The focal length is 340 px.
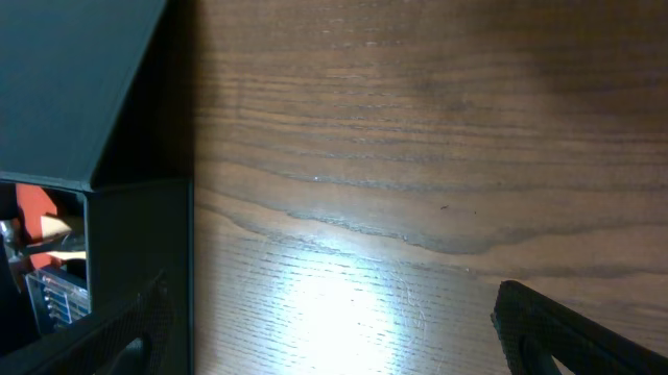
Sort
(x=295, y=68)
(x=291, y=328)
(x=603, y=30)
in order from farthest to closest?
1. (x=291, y=328)
2. (x=295, y=68)
3. (x=603, y=30)

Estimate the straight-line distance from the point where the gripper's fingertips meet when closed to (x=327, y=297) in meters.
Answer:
0.146

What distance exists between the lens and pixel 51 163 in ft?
0.648

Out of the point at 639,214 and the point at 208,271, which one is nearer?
the point at 639,214

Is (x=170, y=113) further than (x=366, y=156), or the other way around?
(x=170, y=113)

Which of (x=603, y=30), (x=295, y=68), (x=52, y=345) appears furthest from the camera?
(x=295, y=68)

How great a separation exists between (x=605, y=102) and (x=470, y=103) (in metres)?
0.066

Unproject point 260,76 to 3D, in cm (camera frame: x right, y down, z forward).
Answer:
(-4.8, -7.5, 23.0)

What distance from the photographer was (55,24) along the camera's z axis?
9.76 inches

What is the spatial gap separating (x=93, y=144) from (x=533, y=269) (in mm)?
266

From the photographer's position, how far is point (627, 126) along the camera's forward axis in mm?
172

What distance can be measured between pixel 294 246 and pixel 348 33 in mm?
144

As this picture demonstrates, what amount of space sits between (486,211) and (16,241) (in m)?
0.381

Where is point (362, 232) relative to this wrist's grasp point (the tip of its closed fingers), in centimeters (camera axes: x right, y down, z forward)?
(2.1, -0.4, 12.6)

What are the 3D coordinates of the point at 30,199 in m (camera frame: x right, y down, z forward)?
(-0.257, 0.011, 0.287)

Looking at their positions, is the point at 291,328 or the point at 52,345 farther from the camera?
the point at 291,328

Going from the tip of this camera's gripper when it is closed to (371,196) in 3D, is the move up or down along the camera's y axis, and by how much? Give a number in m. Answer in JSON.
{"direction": "up", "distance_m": 0.028}

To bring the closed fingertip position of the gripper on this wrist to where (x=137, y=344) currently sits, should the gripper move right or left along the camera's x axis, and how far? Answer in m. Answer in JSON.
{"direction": "left", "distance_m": 0.048}

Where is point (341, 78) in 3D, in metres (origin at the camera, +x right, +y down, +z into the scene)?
(0.007, -0.068, 0.213)

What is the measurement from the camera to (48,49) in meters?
0.240

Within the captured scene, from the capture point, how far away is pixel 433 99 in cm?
19.9

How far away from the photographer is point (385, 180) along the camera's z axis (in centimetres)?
21.3

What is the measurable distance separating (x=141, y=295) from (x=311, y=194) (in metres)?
0.152

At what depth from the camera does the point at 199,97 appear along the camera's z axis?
0.247 m

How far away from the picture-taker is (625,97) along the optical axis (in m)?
0.171

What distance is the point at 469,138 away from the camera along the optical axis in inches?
7.68

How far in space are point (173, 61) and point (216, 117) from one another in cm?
5.5
